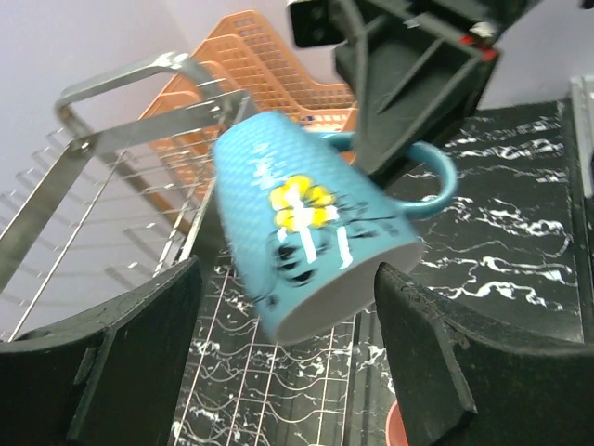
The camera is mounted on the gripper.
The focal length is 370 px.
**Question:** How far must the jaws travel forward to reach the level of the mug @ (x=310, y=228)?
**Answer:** Looks like 0.012 m.

